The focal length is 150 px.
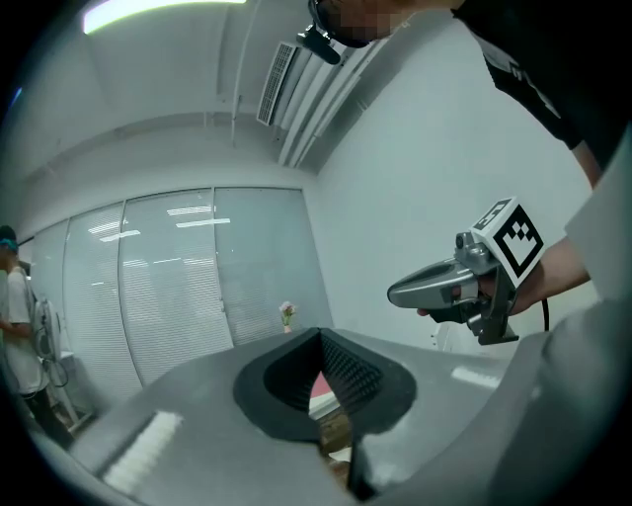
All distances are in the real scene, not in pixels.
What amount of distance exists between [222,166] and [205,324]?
175.0 centimetres

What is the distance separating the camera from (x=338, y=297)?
5.508ft

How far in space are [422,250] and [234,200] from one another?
1.841 m

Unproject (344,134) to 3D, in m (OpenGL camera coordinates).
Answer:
(0.333, 1.395, -1.489)

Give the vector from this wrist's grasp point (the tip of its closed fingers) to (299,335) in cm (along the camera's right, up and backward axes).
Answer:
(-1.9, -0.3, 1.7)

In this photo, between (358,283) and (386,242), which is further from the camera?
(358,283)

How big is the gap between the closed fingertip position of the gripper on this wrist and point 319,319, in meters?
1.654

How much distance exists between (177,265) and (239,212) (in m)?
0.817

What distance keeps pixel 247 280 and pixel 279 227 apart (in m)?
0.679

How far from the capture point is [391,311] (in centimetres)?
111.8

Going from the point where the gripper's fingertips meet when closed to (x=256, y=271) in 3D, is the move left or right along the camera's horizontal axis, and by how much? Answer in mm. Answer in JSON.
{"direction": "left", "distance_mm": 608}

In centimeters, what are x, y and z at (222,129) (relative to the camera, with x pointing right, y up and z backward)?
(-133.6, 174.8, -156.0)

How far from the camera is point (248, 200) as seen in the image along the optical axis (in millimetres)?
1566

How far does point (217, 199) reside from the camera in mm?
1403

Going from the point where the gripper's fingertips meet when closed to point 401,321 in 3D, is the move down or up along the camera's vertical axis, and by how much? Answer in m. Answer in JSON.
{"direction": "down", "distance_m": 0.508}

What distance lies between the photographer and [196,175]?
1.326 m

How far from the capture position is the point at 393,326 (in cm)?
109.2

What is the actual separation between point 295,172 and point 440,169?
5.726ft

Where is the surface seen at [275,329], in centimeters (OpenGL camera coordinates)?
(-40.8, -77.1, -135.3)

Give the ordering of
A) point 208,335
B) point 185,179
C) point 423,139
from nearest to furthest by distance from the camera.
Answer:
point 423,139 < point 208,335 < point 185,179

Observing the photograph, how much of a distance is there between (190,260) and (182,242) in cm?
20.0

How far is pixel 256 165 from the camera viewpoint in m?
1.700

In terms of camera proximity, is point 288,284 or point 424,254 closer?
point 424,254

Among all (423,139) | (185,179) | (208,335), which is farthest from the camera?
(185,179)

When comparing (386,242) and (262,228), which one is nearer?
(386,242)

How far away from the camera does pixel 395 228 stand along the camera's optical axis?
109.7cm

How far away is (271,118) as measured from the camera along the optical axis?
1.243 metres
